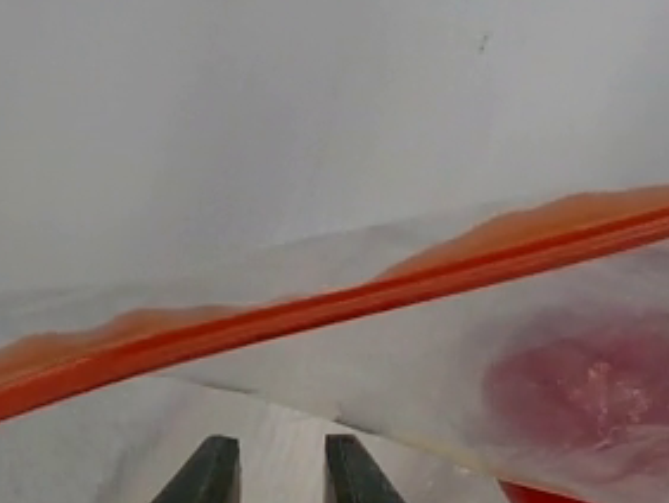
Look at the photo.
Q: I want the one farther from the camera, the zip-top bag seen at column 494, row 345 or the spot at pixel column 209, row 468.
A: The zip-top bag seen at column 494, row 345
Q: Is it the spot at pixel column 34, row 186 or the spot at pixel column 361, row 183 that's farther from the camera?
A: The spot at pixel column 34, row 186
Q: how far apart the zip-top bag seen at column 494, row 345 and the spot at pixel column 361, row 183
A: 70 millimeters
Q: What's the z-distance of the spot at pixel column 240, row 288 from the camera?
A: 321 millimeters
Q: How far does the spot at pixel column 29, row 478 sit from the spot at pixel column 209, row 468?
A: 249 millimeters
